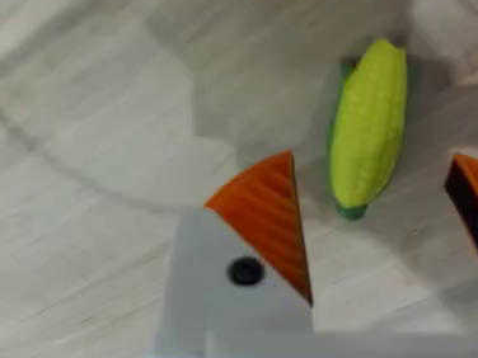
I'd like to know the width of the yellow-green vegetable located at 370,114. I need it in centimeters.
3.2cm
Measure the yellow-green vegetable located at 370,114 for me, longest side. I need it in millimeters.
89mm
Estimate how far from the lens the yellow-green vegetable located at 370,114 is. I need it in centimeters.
20.8cm
